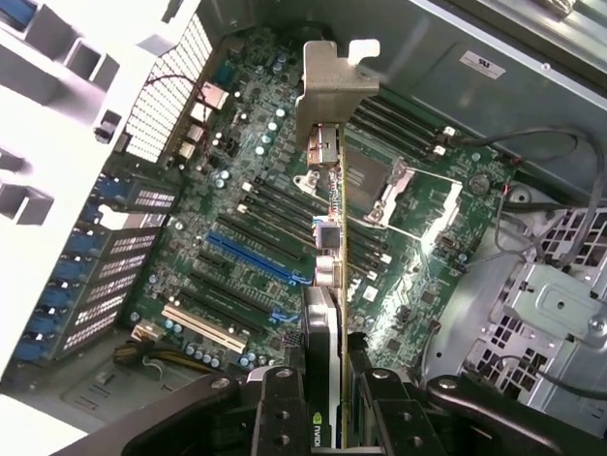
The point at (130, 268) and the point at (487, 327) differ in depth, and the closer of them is the point at (130, 268).
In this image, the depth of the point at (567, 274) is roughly 0.303 meters.
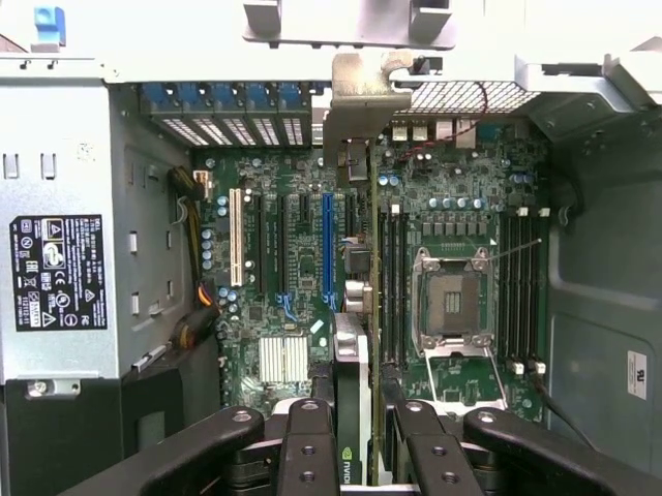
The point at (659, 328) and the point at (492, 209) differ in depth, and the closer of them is the point at (659, 328).
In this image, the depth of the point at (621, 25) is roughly 0.392 meters.
